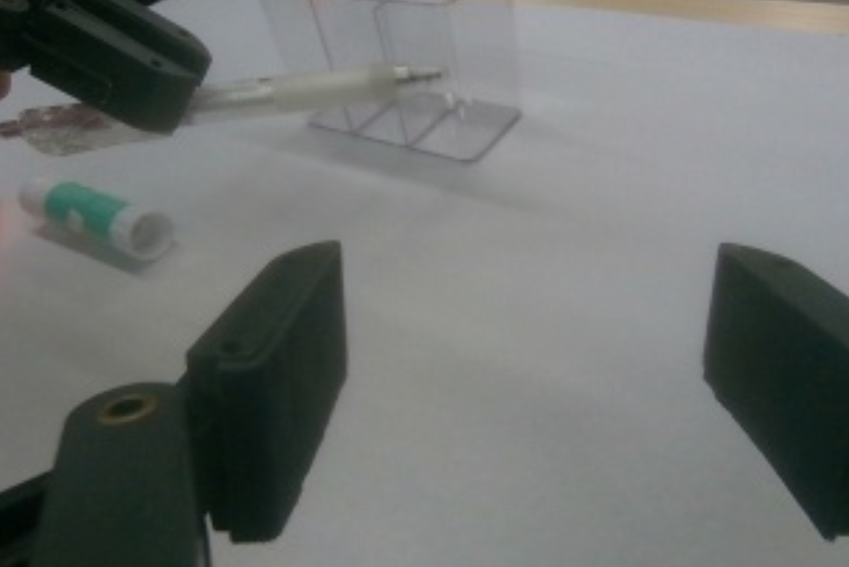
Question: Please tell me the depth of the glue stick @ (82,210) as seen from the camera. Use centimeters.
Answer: The camera is 29.8 centimeters from the glue stick @ (82,210).

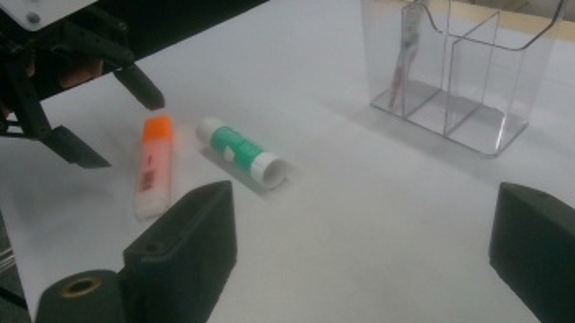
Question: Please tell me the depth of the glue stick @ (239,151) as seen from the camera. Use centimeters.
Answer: The camera is 27.5 centimeters from the glue stick @ (239,151).

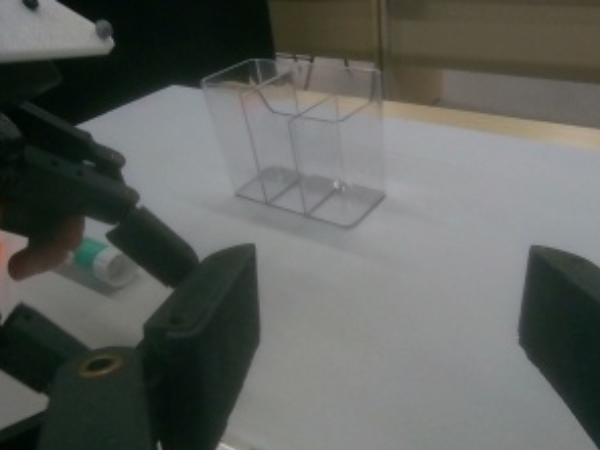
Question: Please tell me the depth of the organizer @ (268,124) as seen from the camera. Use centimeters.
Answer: The camera is 31.5 centimeters from the organizer @ (268,124).

